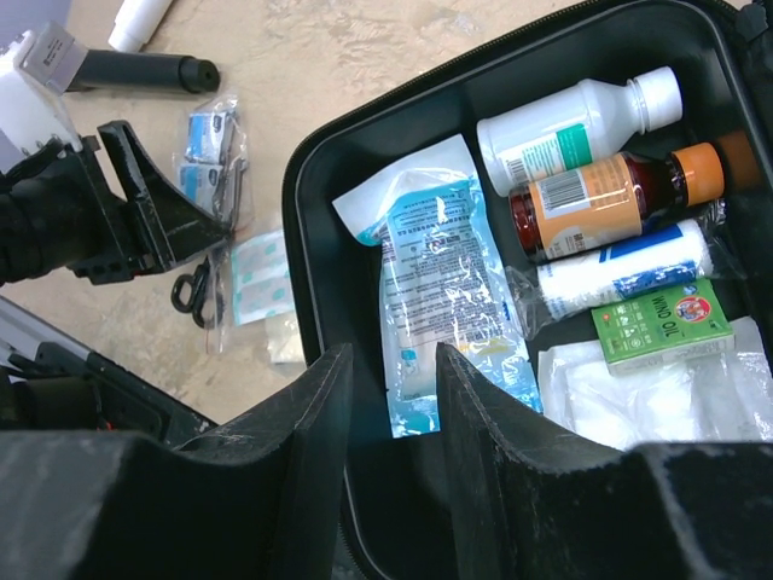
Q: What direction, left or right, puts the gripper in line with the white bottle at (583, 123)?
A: Right
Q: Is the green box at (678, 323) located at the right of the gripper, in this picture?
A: Yes
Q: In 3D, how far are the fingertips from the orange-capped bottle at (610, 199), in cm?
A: 15.1 centimeters
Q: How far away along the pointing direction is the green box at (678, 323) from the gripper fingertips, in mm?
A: 56 millimeters
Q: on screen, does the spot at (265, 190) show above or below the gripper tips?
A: Above
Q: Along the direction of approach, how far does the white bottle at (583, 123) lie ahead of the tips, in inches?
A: 5.5 inches
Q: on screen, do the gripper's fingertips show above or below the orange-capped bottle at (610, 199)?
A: Below
